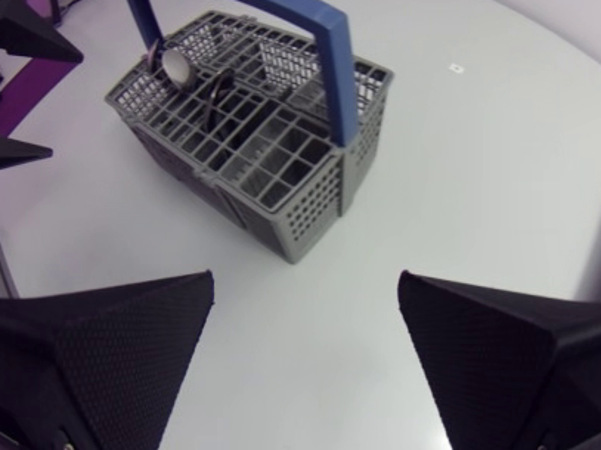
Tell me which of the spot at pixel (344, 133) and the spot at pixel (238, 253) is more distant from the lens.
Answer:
The spot at pixel (238, 253) is the farther one.
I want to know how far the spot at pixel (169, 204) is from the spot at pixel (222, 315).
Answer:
It's about 136 mm.
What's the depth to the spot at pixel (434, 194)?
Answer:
Around 318 mm.
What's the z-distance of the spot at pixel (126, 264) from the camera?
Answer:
324 mm from the camera.
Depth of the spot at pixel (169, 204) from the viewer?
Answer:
Roughly 346 mm from the viewpoint.
